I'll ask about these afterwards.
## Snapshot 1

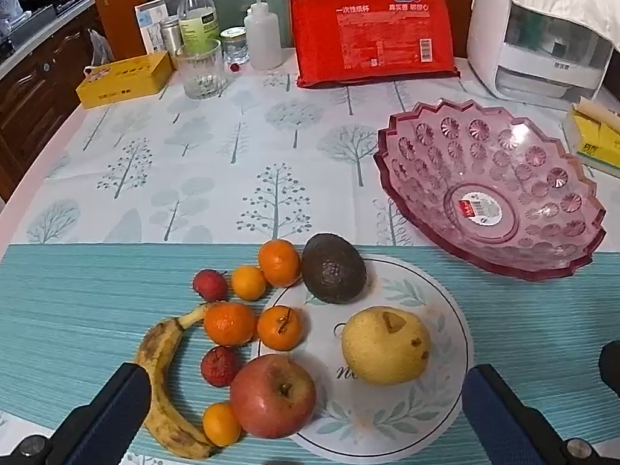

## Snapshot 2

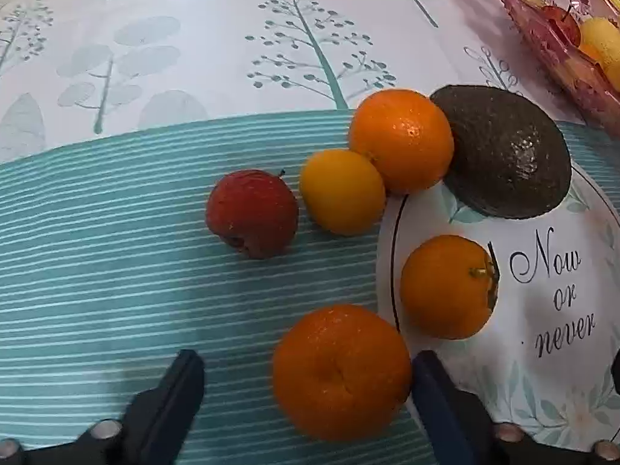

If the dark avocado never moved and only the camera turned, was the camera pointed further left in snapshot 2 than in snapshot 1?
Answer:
Yes
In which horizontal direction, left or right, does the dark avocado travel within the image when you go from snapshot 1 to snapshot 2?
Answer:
Right
